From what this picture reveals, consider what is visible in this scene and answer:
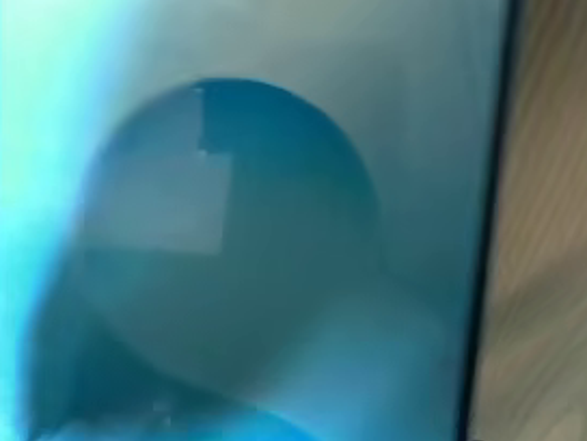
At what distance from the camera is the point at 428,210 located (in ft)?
0.27

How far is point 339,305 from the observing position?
0.08m

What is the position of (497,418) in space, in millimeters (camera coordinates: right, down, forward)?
(105, 103, 372)

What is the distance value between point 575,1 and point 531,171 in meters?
0.06

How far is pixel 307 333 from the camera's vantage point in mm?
84

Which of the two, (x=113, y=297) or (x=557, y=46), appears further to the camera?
(x=557, y=46)

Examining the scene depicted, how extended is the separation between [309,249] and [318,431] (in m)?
0.02

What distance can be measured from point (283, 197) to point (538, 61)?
0.16 m

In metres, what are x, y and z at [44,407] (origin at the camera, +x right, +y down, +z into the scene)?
(-0.031, 0.024, 0.085)

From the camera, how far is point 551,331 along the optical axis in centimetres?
32.7

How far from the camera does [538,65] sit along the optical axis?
0.21 metres

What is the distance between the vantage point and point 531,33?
0.20 metres

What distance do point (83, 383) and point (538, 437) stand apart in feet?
1.25

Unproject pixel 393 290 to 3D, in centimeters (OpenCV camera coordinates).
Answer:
(1.1, 0.8, 8.3)

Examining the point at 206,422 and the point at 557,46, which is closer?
the point at 206,422

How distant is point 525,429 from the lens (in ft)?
1.29

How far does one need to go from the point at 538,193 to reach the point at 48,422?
0.21m

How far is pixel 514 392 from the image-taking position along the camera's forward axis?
35.8 cm

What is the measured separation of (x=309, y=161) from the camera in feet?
0.26
